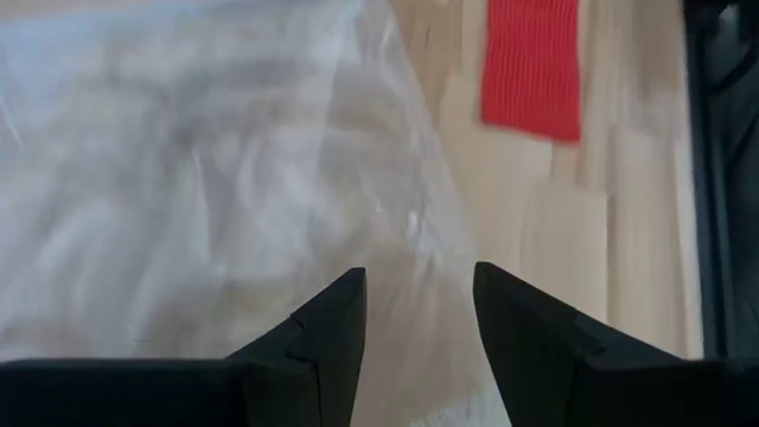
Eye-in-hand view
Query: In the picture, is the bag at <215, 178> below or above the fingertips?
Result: above
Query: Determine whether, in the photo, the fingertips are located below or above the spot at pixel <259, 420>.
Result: above
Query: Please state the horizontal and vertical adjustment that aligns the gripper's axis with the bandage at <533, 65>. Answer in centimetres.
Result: 6.2 centimetres right, then 6.1 centimetres up
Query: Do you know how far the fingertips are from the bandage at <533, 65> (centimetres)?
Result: 13.3 centimetres
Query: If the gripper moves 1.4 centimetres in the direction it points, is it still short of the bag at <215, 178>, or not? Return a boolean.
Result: true
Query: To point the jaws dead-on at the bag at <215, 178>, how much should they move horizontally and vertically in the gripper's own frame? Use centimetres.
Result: 6.9 centimetres left, then 2.2 centimetres up
